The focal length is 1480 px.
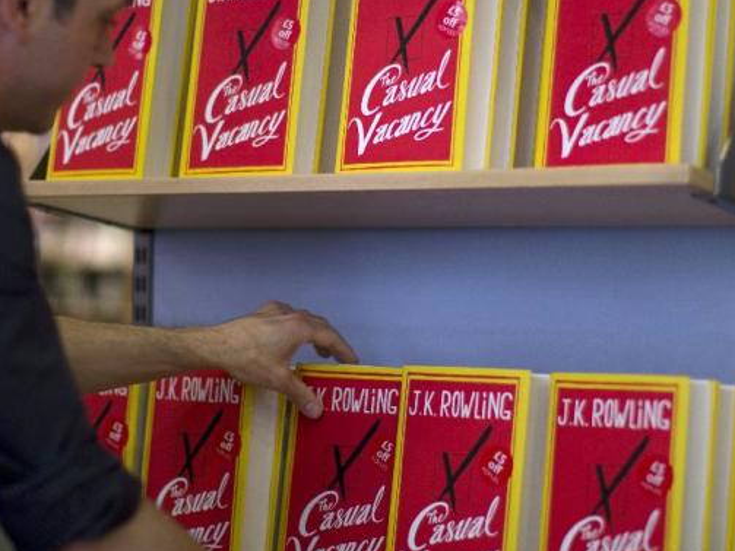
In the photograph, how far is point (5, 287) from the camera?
4.04 feet

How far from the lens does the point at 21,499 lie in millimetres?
1246

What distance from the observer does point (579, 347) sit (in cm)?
210

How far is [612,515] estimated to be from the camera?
1760 mm

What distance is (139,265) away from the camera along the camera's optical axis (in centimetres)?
252

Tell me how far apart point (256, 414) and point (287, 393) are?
3.1 inches

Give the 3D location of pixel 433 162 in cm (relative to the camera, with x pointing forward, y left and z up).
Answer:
(185, -8, 14)

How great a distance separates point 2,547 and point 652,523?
11.3 ft

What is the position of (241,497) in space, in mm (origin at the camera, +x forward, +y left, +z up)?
(2065, 174, -307)

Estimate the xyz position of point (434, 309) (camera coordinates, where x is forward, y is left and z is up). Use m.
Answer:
(2.22, -0.10, -0.05)

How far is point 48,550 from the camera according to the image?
1257mm

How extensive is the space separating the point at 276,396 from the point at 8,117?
0.70m

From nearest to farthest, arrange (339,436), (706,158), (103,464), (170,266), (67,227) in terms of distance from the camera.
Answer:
(103,464)
(706,158)
(339,436)
(170,266)
(67,227)

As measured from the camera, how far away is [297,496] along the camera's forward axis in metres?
2.04

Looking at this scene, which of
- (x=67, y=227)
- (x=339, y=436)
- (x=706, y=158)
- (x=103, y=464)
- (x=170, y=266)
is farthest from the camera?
(x=67, y=227)

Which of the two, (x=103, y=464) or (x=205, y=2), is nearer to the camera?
(x=103, y=464)

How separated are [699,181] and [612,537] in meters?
0.44

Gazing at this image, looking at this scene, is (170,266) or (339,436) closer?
(339,436)

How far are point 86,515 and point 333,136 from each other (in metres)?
0.89

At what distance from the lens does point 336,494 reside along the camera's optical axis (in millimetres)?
2006

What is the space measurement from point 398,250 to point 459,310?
14 centimetres

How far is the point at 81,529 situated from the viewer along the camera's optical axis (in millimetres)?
1258
